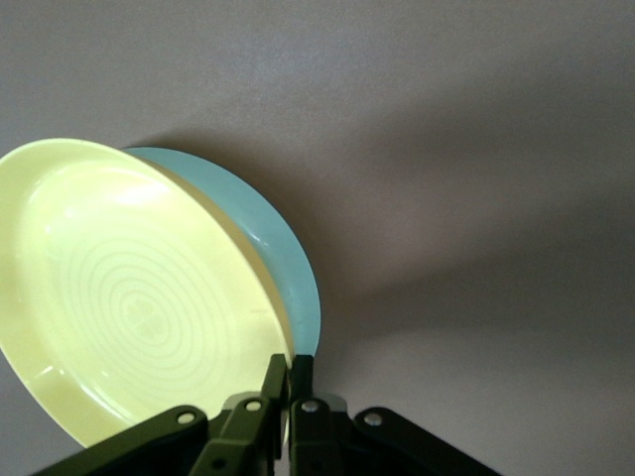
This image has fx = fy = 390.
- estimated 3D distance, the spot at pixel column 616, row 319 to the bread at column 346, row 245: Not visible
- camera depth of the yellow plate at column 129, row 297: 18.7 cm
